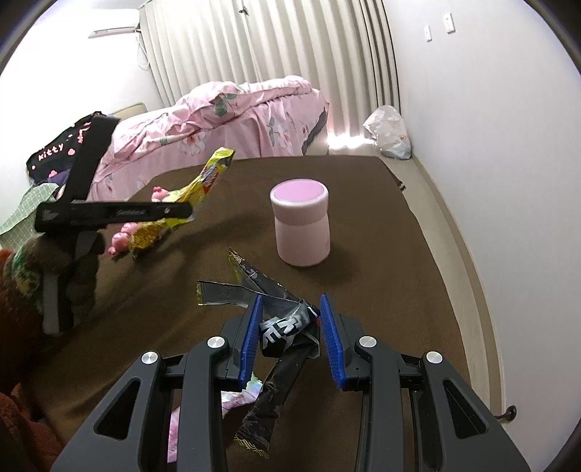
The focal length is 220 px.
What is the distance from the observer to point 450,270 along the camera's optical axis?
680 mm

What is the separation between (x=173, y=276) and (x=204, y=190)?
0.107m

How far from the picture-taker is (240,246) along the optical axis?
9.44 inches

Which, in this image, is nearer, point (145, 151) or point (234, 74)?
point (145, 151)

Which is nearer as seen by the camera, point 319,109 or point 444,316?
point 444,316

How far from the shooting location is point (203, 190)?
0.816 ft

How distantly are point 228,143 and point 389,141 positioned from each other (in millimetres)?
1427

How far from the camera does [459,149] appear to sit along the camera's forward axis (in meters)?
0.704

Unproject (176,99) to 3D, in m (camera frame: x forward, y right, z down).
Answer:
(2.085, -1.432, -1.798)

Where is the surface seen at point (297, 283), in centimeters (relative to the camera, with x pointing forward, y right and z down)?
(19.2, 0.5, 3.4)

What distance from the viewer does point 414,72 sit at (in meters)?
1.007

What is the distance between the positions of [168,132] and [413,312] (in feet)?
2.389

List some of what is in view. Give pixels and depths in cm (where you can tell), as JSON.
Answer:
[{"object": "reddish fuzzy sleeve", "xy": [22, 363]}, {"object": "crumpled black wrapper", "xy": [280, 327], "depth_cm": 10.2}]

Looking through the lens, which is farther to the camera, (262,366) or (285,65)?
(285,65)

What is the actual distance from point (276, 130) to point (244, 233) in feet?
1.641

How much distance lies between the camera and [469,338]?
1.544 ft

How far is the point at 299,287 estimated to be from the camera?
188 mm

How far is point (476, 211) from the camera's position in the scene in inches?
24.31
